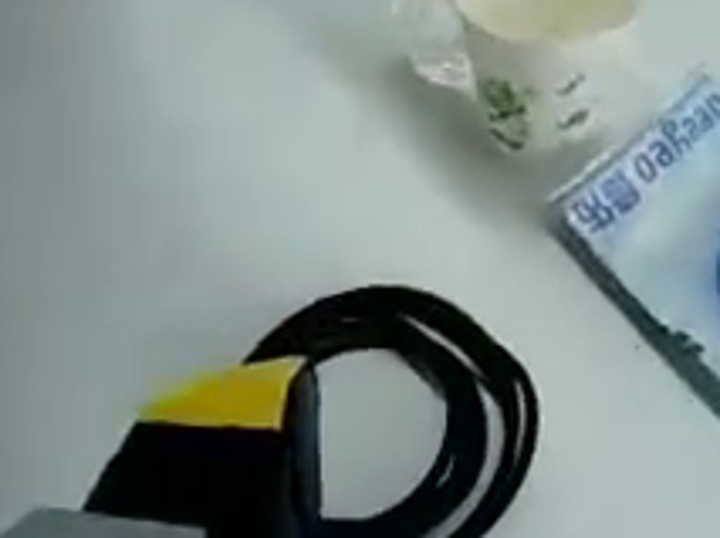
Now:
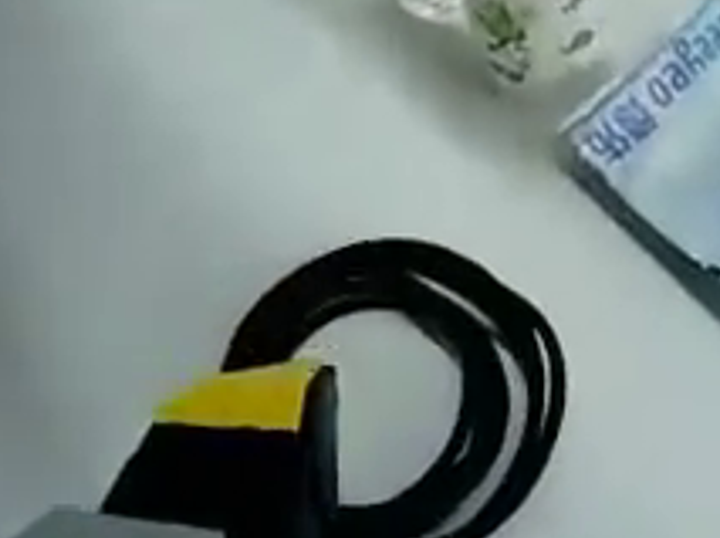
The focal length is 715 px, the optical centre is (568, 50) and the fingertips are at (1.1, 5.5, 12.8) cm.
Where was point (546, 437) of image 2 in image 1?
[518, 469]
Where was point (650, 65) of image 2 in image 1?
[638, 143]
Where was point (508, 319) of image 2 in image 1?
[491, 366]
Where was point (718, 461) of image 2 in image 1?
[672, 506]
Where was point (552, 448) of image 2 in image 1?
[524, 479]
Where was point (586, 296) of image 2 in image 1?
[562, 354]
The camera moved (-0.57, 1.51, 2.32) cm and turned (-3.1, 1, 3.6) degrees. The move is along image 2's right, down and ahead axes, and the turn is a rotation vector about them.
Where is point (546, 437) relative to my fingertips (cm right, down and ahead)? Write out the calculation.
Match in image 1: (518, 469)
Lens distortion: too large to triangulate
Estimated depth ≈ 18.3 cm
Right of the camera ≈ -0.6 cm
Down from the camera ≈ 11.1 cm
From the fingertips = (right, down, depth) − fingertips = (-0.6, 11.1, 18.3) − (1.1, 5.5, 12.8) = (-1.7, 5.6, 5.5) cm
Would the fingertips close on that exact spot? no
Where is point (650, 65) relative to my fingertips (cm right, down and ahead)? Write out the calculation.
Match in image 1: (638, 143)
Lens distortion: small
Corrected for the turn = (638, 143) rotated by (3.1, -1, -3.6) degrees = (630, 100)
Shift in y = 100 − 65 = 35 px
Pixels from centre = 100 − 50 = 50 px
Depth = (focal length × move down − pixels from centre × move ahead) ÷ shift = (715 × 1.51 − 50 × 2.32) ÷ 35 = (1079.65 − 116) ÷ 35 = 963.65 ÷ 35 = 27.5 cm
Right of the camera = (x − centre x) × depth ÷ focal length = (650 − 568) × 27.5 ÷ 715 = 3.2 cm
Down from the camera = (y − centre y) × depth ÷ focal length = (65 − 50) × 27.5 ÷ 715 = 0.6 cm
From the fingertips = (right, down, depth) − fingertips = (3.2, 0.6, 27.5) − (1.1, 5.5, 12.8) = (2.1, -4.9, 14.7) cm
Would the fingertips close on that exact spot? no
